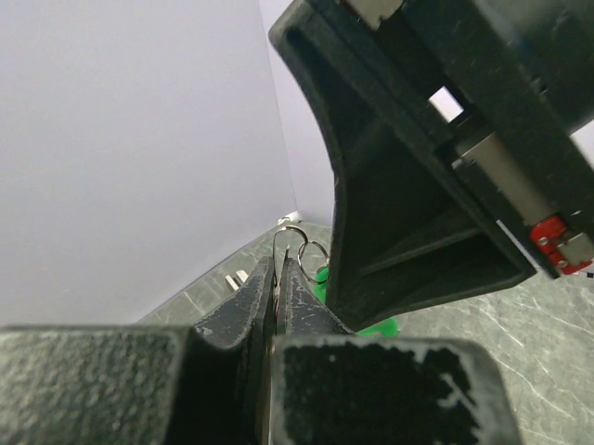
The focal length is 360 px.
How far does the point at (561,298) lie from the point of view of this shot? Answer: About 54 centimeters
Where along the depth axis is the point at (175,228), counting from the camera? Answer: About 72 centimeters
What's the camera's distance to the point at (567,247)? Answer: About 9 centimeters
In terms of distance to the camera, which is greater: the point at (412,137) or the point at (92,295)? Answer: The point at (92,295)
I'm trying to tell which is farther from the camera, the point at (127,264) or the point at (391,146). Answer: The point at (127,264)
If I drew a straight line from the point at (92,295) to the point at (567,247), how long would it be? Answer: About 68 centimeters
What distance is there between the point at (175,228) and the point at (561,298)? Answer: About 67 centimeters
